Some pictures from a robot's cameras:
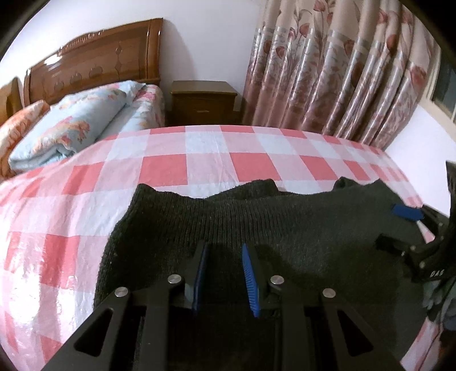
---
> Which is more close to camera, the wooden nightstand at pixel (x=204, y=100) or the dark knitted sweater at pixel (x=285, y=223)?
dark knitted sweater
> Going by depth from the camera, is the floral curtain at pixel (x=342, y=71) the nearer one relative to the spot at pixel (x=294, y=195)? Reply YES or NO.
NO.
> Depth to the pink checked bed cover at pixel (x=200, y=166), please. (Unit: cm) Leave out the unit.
20.5
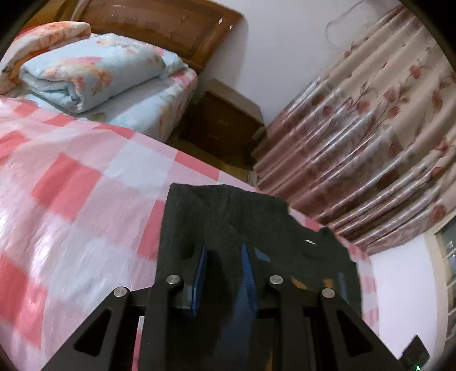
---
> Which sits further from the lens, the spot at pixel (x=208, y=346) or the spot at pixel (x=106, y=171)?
spot at pixel (x=106, y=171)
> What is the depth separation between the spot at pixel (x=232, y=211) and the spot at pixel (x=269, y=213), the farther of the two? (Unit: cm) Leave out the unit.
3.5
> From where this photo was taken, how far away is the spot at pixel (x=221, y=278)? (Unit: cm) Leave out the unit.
12.5
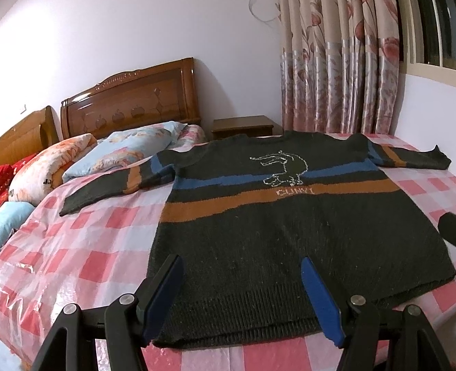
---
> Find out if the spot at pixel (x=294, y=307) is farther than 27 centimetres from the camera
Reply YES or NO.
NO.
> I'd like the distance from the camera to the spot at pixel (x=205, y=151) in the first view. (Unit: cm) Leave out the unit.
22.4
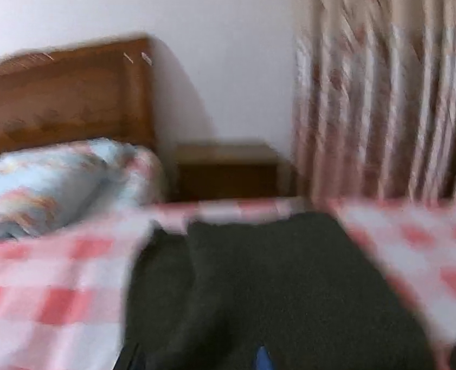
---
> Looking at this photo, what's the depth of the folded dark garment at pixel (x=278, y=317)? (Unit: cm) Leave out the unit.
19.4
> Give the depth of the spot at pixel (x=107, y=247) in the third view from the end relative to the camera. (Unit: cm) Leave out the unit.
10.5
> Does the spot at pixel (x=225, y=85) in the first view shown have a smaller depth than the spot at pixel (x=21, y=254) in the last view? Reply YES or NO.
NO.
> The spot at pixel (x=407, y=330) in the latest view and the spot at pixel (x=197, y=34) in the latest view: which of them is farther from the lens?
spot at pixel (x=197, y=34) in the latest view
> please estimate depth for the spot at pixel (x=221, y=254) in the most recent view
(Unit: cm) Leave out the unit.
26.9
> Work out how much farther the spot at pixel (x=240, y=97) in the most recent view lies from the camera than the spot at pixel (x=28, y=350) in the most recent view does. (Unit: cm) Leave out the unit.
150.9
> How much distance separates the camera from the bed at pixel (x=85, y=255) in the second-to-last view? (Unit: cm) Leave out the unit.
25.7
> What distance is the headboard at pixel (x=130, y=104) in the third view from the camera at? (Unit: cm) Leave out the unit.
165.1
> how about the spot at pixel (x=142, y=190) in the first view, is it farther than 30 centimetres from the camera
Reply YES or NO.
NO.
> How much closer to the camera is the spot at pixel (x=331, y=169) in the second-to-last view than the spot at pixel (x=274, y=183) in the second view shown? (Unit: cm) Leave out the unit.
72.5
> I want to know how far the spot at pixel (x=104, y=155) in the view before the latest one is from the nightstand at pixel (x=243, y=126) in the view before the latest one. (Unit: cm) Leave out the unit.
101.6
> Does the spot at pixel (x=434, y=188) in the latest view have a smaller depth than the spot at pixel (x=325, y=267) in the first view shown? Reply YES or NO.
NO.
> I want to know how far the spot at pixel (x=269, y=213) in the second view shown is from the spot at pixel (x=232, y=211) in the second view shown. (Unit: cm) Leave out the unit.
5.9
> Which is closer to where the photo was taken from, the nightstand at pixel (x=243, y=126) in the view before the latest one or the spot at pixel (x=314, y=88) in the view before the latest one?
spot at pixel (x=314, y=88) in the view before the latest one
